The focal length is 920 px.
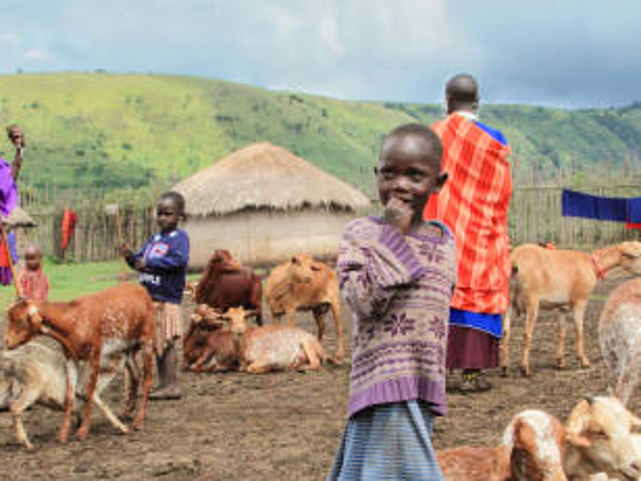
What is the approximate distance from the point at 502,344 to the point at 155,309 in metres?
3.69

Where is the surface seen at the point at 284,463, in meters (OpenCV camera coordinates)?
(-0.25, 1.49, 6.08)

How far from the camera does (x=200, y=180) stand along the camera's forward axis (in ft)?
96.8

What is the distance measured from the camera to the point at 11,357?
677cm

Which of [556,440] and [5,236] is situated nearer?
[556,440]

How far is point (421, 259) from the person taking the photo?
350cm

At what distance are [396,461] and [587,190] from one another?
1034 inches

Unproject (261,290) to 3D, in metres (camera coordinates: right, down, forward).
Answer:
(-0.73, 0.62, 11.30)

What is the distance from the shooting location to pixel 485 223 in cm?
758

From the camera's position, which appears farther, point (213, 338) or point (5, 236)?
point (213, 338)

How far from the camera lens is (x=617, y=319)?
5.63m

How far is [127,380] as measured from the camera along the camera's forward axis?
26.4ft

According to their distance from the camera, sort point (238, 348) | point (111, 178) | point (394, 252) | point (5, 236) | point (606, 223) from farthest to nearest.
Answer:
point (111, 178) → point (606, 223) → point (238, 348) → point (5, 236) → point (394, 252)

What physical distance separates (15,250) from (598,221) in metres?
16.9

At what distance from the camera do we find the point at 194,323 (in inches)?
415

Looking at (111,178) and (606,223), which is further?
(111,178)

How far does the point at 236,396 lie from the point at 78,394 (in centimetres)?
192

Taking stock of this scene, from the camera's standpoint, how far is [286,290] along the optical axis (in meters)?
10.9

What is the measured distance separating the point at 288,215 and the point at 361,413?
25.0 m

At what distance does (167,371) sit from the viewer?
344 inches

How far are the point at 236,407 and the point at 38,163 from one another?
232 ft

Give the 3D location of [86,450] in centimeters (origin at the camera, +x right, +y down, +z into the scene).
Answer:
(-170, 153, 662)

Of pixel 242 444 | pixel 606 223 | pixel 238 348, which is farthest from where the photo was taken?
pixel 606 223
